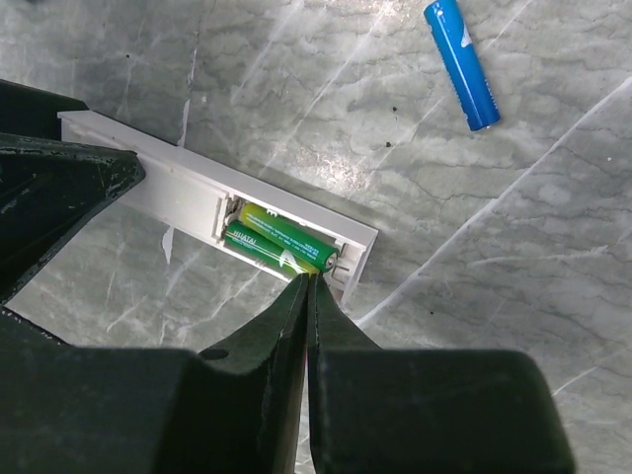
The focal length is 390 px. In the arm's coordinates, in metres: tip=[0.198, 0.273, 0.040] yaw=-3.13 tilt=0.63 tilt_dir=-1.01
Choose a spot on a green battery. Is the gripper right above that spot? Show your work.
Green battery: pixel (275, 227)
Going straight down, the gripper lands at: (334, 256)
Offset right in the picture ≈ -0.017 m
Offset up in the picture ≈ 0.019 m
Picture right, in the arm's axes = (cos(yaw), sin(yaw)) = (cos(-3.13), sin(-3.13)) = (-1.000, -0.012)
Picture up, in the arm's axes = (-sin(yaw), cos(yaw)) = (0.012, -1.000)
Move = offset right × picture right + offset up × picture up = -0.017 × (-1.000, -0.012) + 0.019 × (0.012, -1.000) = (0.017, -0.019) m
New position = tip + move = (0.198, 0.273) + (0.017, -0.019) = (0.215, 0.254) m
Distance to move = √(0.017² + (-0.019)²) = 0.025 m
Lined up (within 0.02 m)? 0.025 ≥ 0.02, so no
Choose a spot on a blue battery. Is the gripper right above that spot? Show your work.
Blue battery: pixel (444, 17)
Going straight down, the gripper lands at: (334, 256)
Offset right in the picture ≈ 0.040 m
Offset up in the picture ≈ 0.092 m
Picture right, in the arm's axes = (cos(yaw), sin(yaw)) = (cos(-3.13), sin(-3.13)) = (-1.000, -0.012)
Picture up, in the arm's axes = (-sin(yaw), cos(yaw)) = (0.012, -1.000)
Move = offset right × picture right + offset up × picture up = 0.040 × (-1.000, -0.012) + 0.092 × (0.012, -1.000) = (-0.039, -0.092) m
New position = tip + move = (0.198, 0.273) + (-0.039, -0.092) = (0.159, 0.181) m
Distance to move = √((-0.039)² + (-0.092)²) = 0.100 m
Lined up (within 0.02 m)? 0.100 ≥ 0.02, so no
